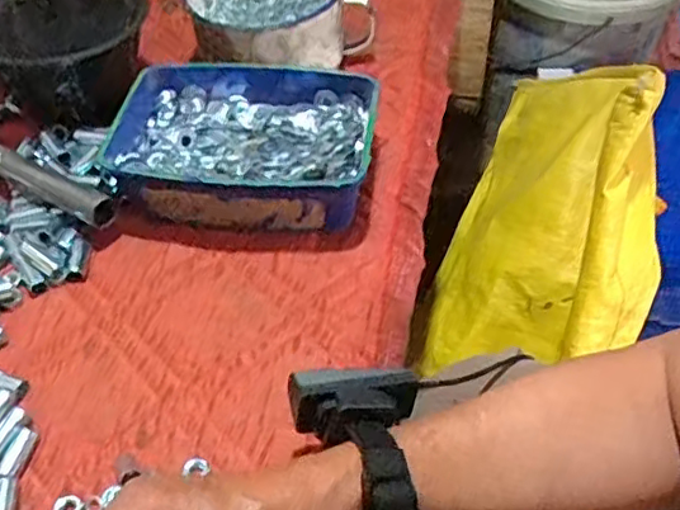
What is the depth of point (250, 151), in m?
0.568
